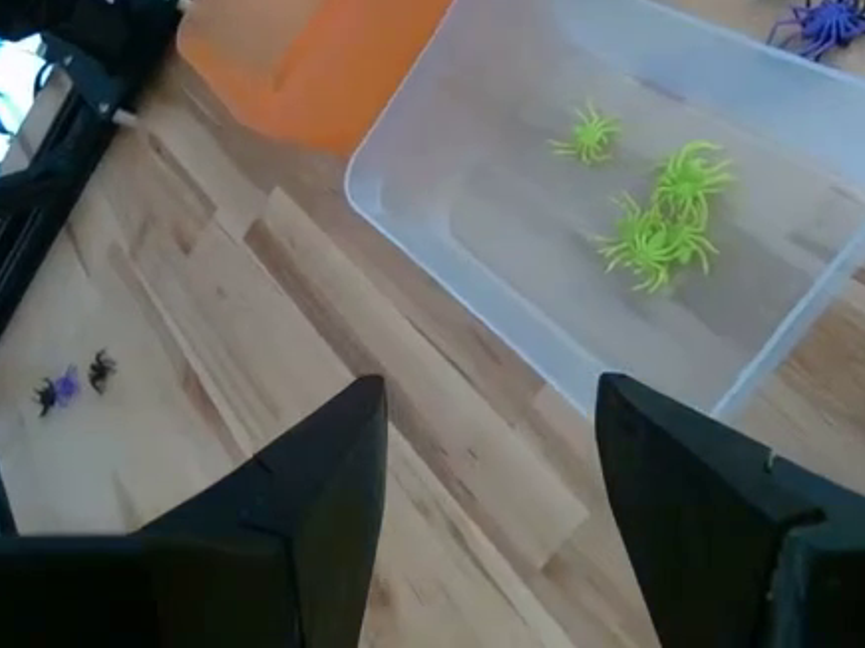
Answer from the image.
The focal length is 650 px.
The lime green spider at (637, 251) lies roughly 7.2 inches from the fingertips.
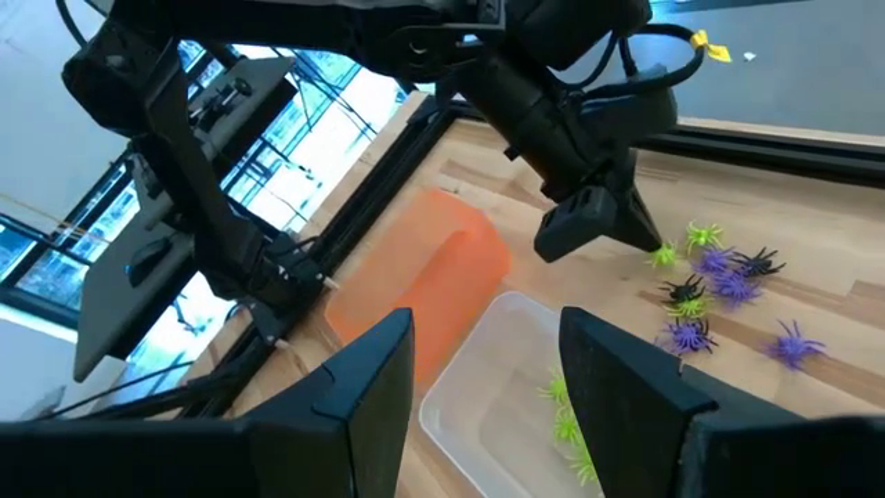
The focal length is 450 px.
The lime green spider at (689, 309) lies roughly 11.0 inches from the fingertips.
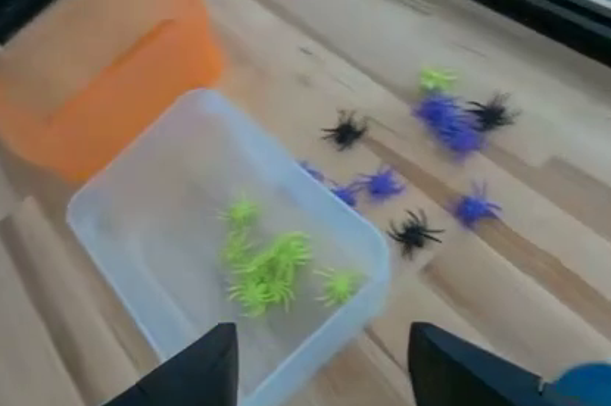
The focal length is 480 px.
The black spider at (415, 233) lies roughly 8.2 inches from the fingertips.
